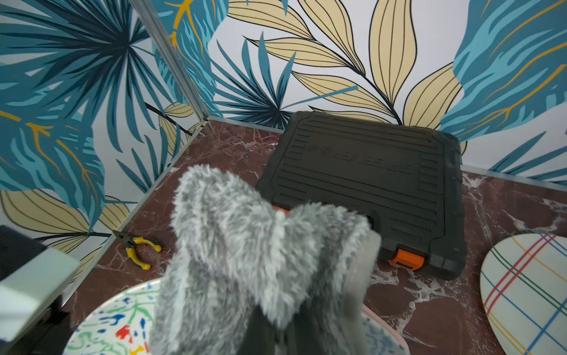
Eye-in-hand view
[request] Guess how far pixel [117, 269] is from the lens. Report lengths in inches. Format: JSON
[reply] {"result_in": 17.7}
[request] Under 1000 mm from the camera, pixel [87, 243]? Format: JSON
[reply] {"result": true}
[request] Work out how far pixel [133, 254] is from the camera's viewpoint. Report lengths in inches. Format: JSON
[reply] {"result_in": 17.7}
